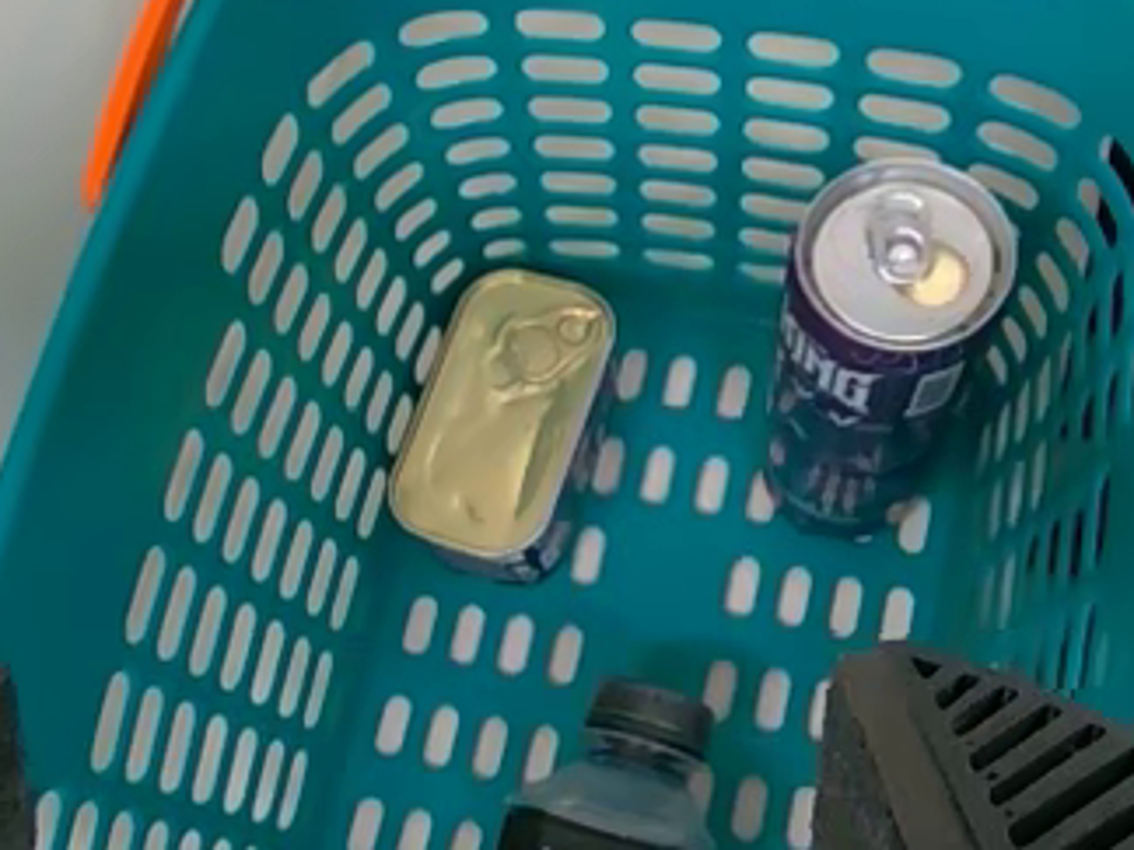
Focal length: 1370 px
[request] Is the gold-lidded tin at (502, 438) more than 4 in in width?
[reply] no
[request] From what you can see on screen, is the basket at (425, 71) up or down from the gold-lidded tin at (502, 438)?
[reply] up
